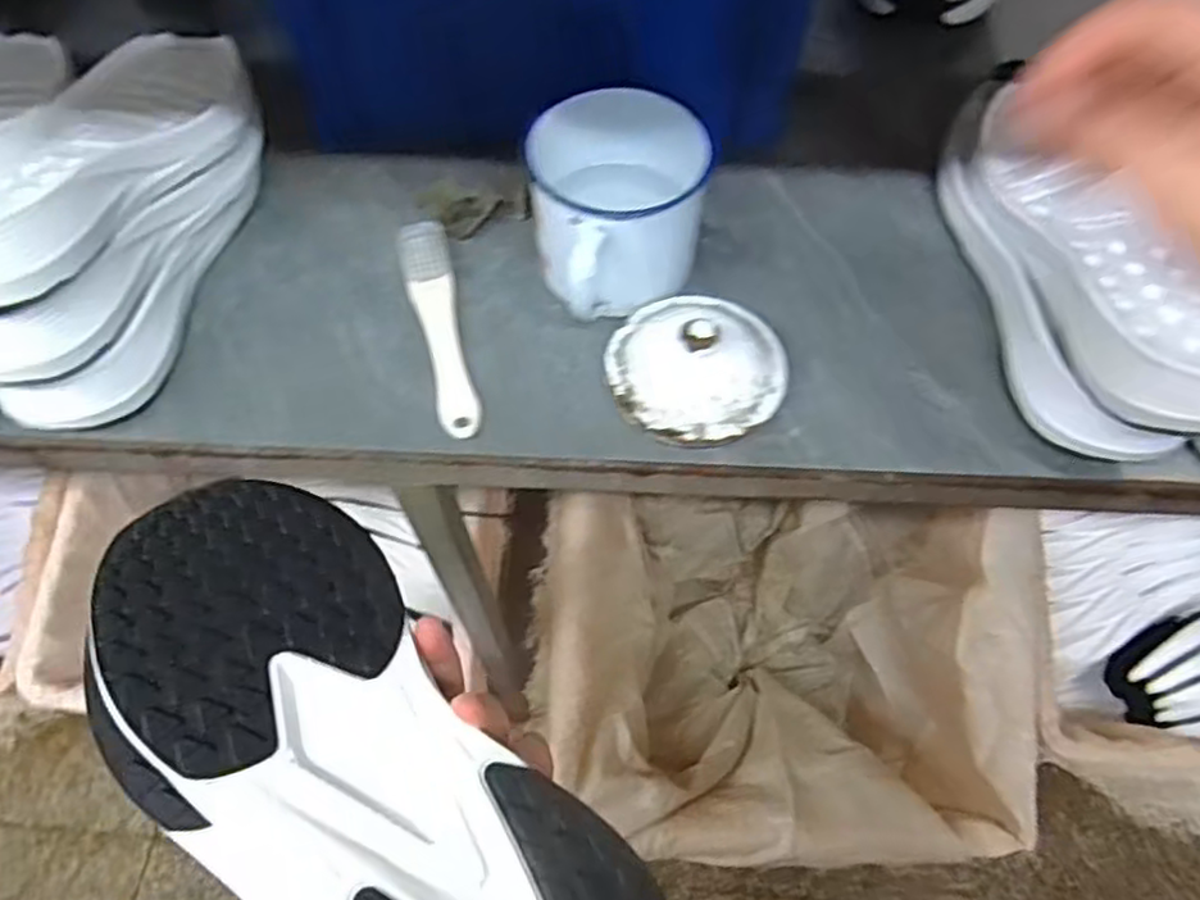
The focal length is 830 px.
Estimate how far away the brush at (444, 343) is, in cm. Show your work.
Edge pixels: (418, 222), (462, 440)
Physical size across the view ≈ 13.6 cm
Apparent size = √((462 - 418)² + (440 - 222)²) = 222 px
Distance = focal length × physical size / apparent size = 830 × 13.6 / 222 = 50.8 cm
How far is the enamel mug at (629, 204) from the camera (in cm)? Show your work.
Edge pixels: (618, 87), (618, 318)
Physical size across the view ≈ 13.6 cm
Apparent size = 318 - 87 = 231 px
Distance = focal length × physical size / apparent size = 830 × 13.6 / 231 = 48.9 cm
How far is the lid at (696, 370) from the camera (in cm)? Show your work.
Edge pixels: (604, 370), (790, 370)
Physical size across the view ≈ 10.7 cm
Apparent size = 790 - 604 = 186 px
Distance = focal length × physical size / apparent size = 830 × 10.7 / 186 = 47.7 cm
